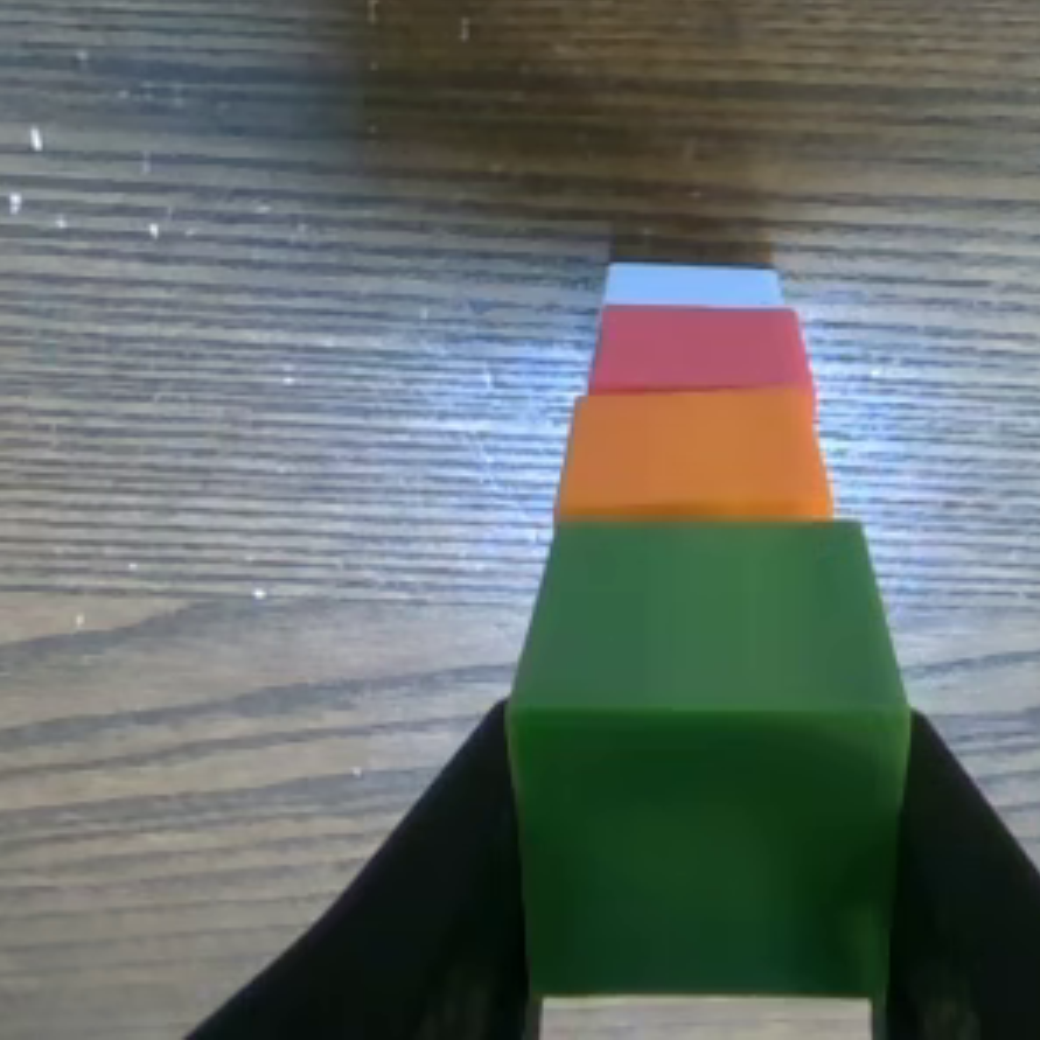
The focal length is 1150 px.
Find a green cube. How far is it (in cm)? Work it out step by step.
Pixel: (705, 712)
Edge pixels: (512, 759), (905, 759)
Span in pixels = 905 - 512 = 393 px
Actual span: about 2.8 cm
Distance = focal length * actual span / span in pixels = 1150 * 2.8 / 393 = 8.2 cm
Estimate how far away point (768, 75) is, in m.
0.166
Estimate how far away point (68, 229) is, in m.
0.174
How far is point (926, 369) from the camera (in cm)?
18.4
